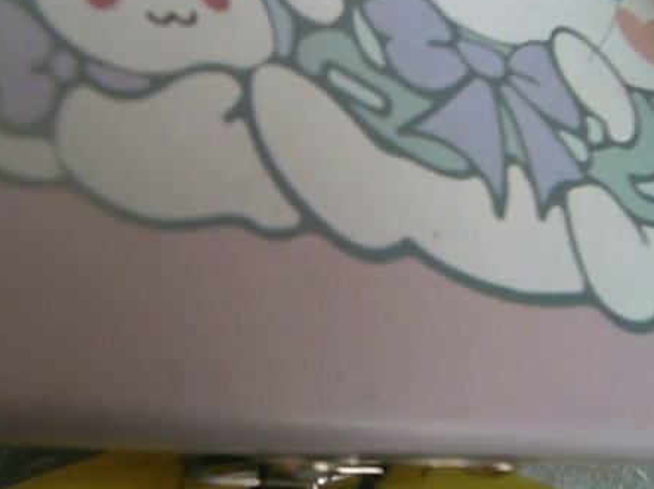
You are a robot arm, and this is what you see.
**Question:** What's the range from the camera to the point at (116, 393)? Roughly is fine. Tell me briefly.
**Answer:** Roughly 47 mm.

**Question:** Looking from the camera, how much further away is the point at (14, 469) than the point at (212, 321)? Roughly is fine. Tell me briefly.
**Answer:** Around 31 mm deeper.

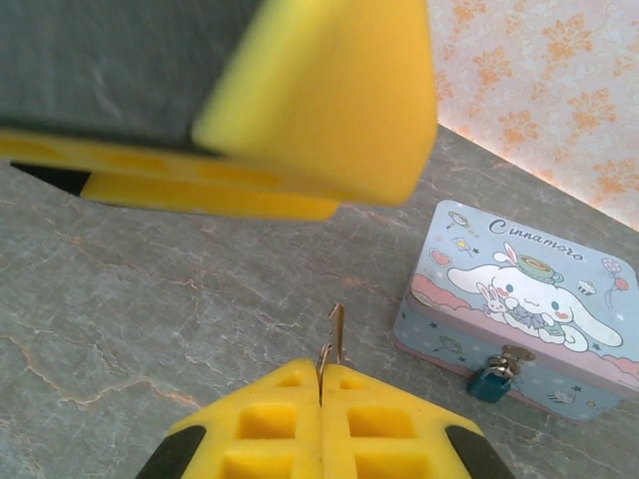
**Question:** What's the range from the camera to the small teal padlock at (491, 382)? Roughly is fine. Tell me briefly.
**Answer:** Roughly 300 mm.

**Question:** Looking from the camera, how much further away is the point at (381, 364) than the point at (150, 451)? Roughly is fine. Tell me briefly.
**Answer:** Around 64 mm deeper.

